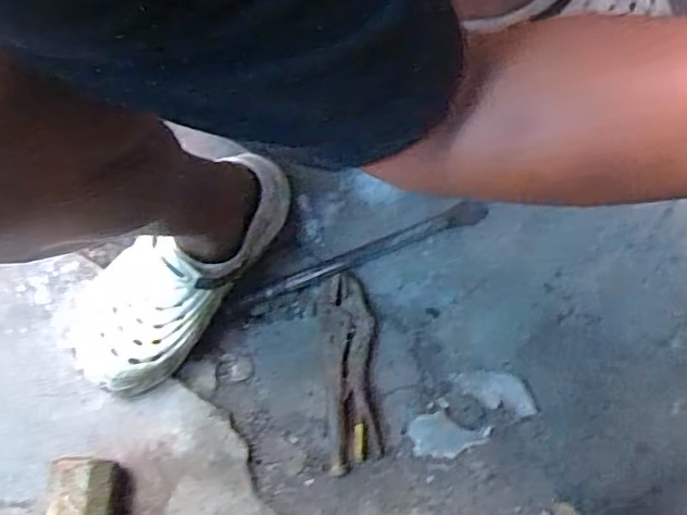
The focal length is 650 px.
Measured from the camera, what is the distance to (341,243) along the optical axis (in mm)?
732

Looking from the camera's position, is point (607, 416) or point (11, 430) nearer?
point (607, 416)

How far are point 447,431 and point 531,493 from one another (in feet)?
0.338

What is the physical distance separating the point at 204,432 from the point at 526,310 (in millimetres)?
368

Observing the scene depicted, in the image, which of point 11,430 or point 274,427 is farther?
point 11,430

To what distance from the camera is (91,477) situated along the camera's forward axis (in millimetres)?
607

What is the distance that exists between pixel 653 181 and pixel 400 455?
0.466m

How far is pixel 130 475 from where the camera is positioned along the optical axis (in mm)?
638

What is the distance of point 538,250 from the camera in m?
0.716

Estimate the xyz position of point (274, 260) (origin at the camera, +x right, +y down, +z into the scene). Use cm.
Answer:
(-7.6, 0.3, 72.4)

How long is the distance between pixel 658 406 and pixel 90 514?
56.7cm

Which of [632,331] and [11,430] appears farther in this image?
[11,430]

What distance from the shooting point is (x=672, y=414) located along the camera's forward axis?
2.192ft

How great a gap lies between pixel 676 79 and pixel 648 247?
47.6 cm

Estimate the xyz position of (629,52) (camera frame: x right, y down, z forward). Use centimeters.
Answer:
(12.7, -9.1, 28.5)

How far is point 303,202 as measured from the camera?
29.21 inches

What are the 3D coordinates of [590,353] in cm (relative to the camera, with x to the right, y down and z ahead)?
(26.4, 10.3, 69.0)

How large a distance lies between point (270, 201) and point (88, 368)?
0.251m

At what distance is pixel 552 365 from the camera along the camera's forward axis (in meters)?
0.693

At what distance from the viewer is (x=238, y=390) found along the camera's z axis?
703 mm

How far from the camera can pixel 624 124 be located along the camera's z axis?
0.942 feet
